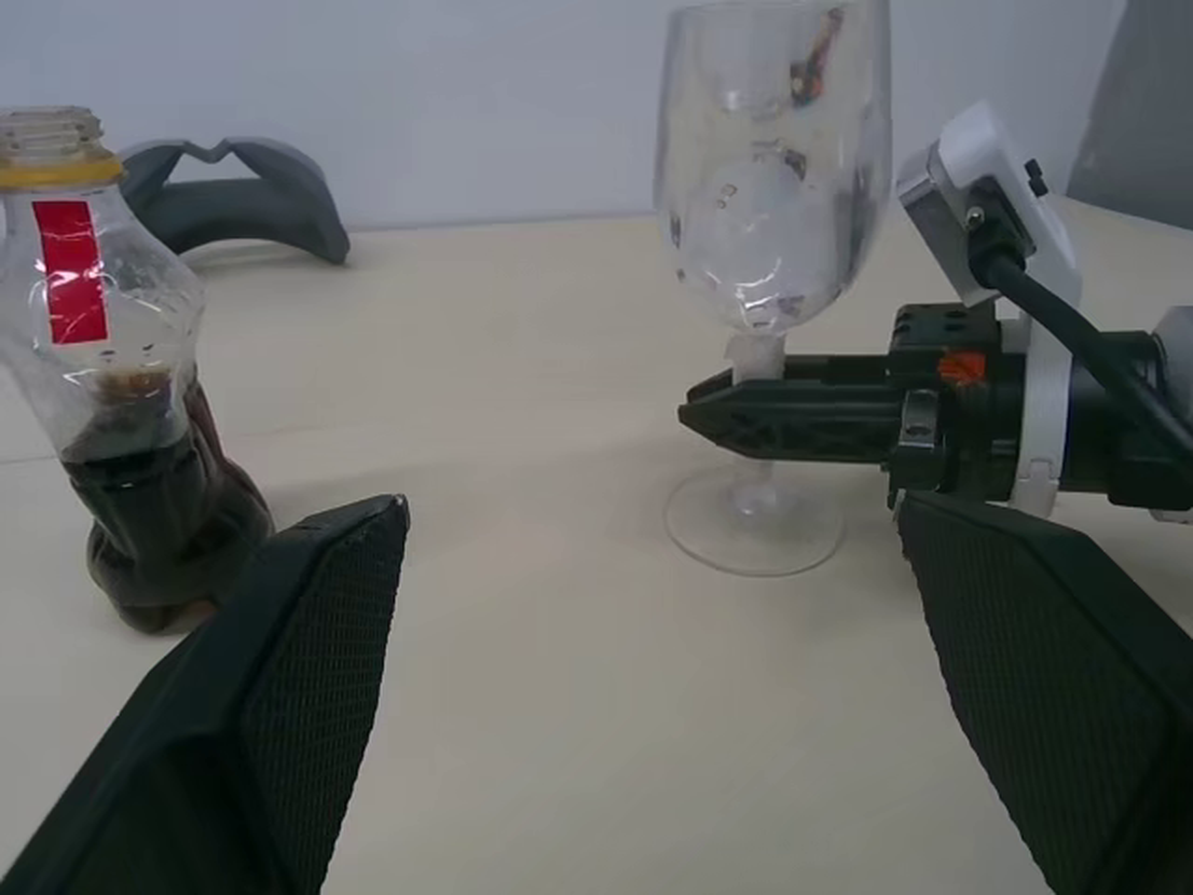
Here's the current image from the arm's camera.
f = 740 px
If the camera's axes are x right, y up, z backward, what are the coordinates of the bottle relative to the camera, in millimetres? (-132, 38, -194)
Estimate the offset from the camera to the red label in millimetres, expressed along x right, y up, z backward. (-137, 58, -188)
